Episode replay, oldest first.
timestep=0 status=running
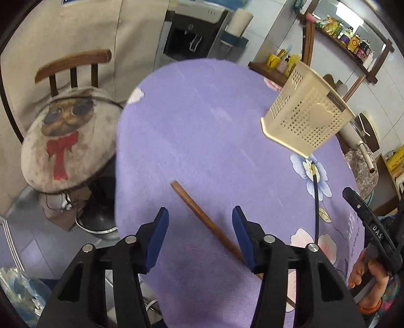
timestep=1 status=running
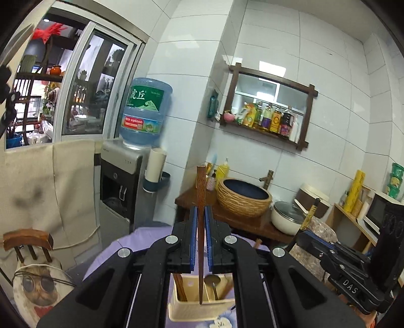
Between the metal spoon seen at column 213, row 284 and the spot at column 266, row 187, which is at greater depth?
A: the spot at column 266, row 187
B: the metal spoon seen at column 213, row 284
A
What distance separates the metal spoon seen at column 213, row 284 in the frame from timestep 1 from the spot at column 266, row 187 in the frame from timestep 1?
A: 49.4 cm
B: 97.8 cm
B
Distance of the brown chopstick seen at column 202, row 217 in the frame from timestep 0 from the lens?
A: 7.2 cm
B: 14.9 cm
B
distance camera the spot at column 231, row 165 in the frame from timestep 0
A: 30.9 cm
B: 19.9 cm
B
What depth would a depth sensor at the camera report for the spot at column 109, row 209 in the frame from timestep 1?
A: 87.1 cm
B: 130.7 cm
A
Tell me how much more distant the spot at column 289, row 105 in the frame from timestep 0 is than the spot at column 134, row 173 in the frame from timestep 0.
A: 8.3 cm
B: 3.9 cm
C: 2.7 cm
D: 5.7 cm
D
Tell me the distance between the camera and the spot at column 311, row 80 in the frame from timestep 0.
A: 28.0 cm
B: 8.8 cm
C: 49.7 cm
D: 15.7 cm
D
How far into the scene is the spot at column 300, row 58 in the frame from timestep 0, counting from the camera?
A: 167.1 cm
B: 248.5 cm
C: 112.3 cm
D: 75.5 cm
D
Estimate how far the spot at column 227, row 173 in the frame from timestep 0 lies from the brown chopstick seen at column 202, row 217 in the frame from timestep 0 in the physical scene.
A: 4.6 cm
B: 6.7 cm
B
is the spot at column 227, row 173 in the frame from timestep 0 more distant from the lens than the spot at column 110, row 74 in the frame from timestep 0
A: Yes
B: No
B
